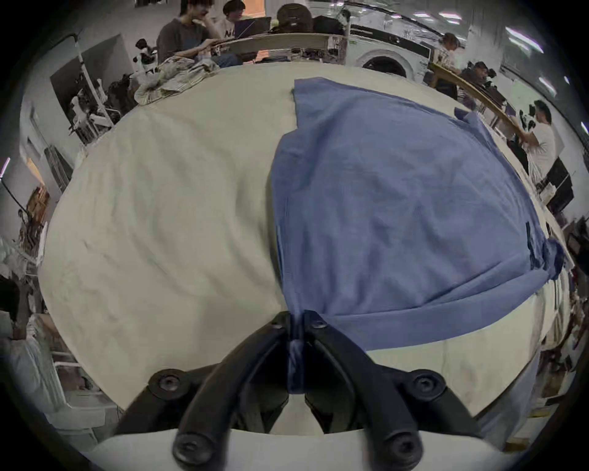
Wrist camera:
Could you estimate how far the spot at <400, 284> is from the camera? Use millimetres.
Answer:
131 millimetres
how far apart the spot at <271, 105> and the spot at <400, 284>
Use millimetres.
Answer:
303 millimetres
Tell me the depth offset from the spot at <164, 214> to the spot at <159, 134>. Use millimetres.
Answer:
78 millimetres
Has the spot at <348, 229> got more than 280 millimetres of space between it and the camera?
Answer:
no
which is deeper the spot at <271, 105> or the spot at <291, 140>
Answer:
the spot at <271, 105>
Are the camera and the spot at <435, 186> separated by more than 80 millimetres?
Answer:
yes
